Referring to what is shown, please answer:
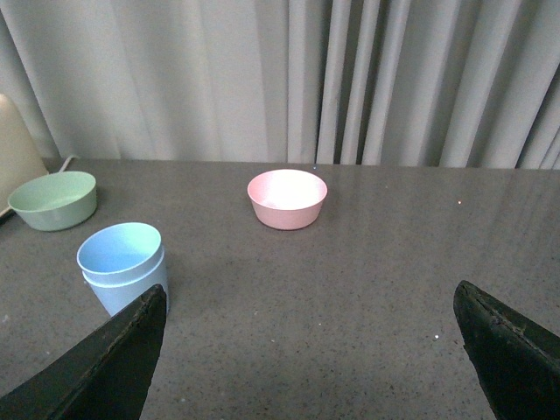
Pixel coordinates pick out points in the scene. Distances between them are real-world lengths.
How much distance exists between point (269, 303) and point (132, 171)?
0.46 metres

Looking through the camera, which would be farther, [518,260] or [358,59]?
[358,59]

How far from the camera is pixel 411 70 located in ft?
2.01

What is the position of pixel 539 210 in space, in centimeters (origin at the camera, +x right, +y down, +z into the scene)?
(43.1, -0.6, 57.4)

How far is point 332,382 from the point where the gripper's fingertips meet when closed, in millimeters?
259

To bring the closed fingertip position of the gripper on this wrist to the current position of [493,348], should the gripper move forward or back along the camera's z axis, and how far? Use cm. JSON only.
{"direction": "back", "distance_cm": 1.7}

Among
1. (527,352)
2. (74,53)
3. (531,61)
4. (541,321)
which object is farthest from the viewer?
(74,53)

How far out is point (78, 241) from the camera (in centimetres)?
50.5

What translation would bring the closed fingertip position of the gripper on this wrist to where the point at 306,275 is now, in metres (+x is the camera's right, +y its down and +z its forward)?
(0.025, 0.055, 0.341)

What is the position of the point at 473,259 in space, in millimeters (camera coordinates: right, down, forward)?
(261, 61, 468)

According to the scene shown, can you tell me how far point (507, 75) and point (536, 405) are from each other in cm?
69.5

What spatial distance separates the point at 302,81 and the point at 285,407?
50.7 centimetres

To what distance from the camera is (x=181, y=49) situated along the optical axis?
0.62m

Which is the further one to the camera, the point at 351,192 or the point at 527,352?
the point at 351,192

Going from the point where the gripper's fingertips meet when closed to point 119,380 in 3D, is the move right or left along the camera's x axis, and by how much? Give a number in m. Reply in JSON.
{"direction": "left", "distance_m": 0.043}

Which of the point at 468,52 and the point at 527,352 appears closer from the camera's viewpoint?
the point at 527,352

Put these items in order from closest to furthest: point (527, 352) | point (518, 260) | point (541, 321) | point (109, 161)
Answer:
point (527, 352)
point (541, 321)
point (518, 260)
point (109, 161)

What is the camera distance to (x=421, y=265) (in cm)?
45.7

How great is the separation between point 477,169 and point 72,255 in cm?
74.5

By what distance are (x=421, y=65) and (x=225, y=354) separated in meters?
0.57

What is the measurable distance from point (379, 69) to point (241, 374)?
0.53m

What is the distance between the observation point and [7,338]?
362 mm

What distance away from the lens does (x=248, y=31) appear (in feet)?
1.92

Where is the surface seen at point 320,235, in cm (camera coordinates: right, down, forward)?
(5.9, 3.2, 51.3)

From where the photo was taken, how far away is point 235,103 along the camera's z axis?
0.66 metres

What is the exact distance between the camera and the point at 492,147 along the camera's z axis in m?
0.68

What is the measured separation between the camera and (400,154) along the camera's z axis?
71.9 cm
